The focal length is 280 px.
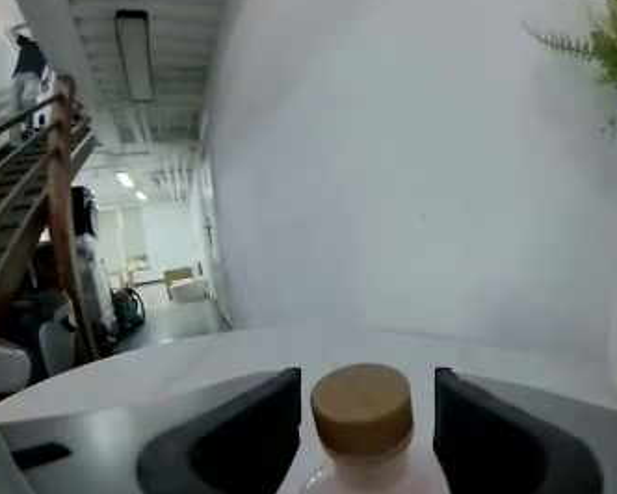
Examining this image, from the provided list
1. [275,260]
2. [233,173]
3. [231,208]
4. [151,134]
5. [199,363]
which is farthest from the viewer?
[151,134]

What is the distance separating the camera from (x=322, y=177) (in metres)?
0.603

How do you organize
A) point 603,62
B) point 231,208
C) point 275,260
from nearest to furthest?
point 603,62 < point 275,260 < point 231,208

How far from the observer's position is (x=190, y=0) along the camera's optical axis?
152.7 cm

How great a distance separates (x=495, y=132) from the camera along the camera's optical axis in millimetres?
241

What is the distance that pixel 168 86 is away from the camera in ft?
8.188

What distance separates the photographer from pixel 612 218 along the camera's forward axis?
0.150 metres

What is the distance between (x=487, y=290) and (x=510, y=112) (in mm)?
202

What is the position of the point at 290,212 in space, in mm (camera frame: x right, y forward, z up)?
(-52, 802, 97)

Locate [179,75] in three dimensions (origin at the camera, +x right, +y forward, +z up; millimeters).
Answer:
(-1320, 2431, 1638)

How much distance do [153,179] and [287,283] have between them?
3932 mm

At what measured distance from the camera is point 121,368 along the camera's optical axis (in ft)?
1.142

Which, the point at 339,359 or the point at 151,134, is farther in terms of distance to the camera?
the point at 151,134

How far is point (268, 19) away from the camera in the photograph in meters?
0.823

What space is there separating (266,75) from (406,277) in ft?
2.764

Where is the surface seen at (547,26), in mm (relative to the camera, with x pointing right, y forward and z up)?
(216, 160, 212)

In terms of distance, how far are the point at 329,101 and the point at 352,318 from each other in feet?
1.490

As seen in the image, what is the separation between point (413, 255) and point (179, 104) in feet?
9.890

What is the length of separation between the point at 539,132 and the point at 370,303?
389 millimetres

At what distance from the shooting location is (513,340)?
0.252 metres

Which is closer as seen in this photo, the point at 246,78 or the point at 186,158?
the point at 246,78

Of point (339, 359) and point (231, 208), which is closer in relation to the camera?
point (339, 359)

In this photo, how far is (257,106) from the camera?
0.995 m
